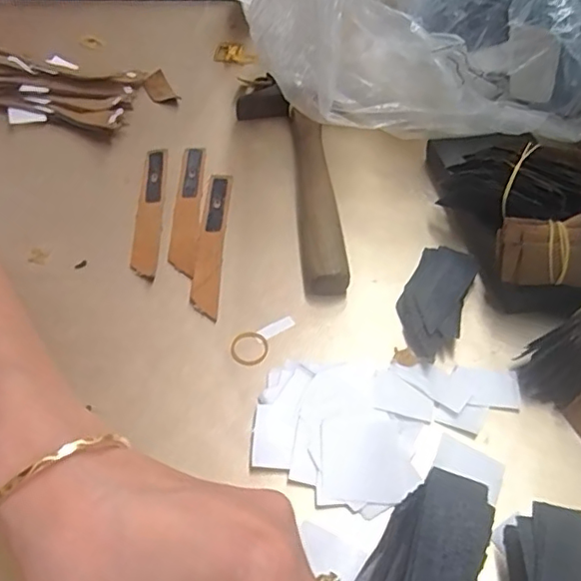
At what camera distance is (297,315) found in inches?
13.08

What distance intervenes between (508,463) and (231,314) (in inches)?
6.56

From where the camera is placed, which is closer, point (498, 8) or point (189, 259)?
point (189, 259)

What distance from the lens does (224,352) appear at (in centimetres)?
31.5

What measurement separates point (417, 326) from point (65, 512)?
198 millimetres

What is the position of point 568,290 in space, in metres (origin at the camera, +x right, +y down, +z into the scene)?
(0.154, -0.001, 0.306)

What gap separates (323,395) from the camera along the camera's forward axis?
289 mm

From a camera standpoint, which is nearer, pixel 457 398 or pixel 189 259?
pixel 457 398

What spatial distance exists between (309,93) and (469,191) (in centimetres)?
12.8

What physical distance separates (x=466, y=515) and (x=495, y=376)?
0.357ft

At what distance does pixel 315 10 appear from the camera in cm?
34.2

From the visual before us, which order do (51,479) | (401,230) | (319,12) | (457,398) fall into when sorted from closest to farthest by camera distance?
(51,479) → (457,398) → (319,12) → (401,230)

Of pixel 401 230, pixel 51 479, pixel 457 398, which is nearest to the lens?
pixel 51 479

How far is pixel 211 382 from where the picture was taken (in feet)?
0.99

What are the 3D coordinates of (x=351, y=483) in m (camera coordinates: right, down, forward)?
(0.029, 0.088, 0.265)

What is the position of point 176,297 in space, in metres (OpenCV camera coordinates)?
(-0.067, 0.004, 0.342)

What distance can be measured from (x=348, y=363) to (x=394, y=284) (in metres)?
0.07

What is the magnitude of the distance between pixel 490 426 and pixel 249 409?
0.400 ft

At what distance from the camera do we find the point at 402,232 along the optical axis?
0.38m

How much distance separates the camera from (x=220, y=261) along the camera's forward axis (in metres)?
0.36

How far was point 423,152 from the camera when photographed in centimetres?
42.0

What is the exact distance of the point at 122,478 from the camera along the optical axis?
198 millimetres

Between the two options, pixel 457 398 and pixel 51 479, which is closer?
pixel 51 479
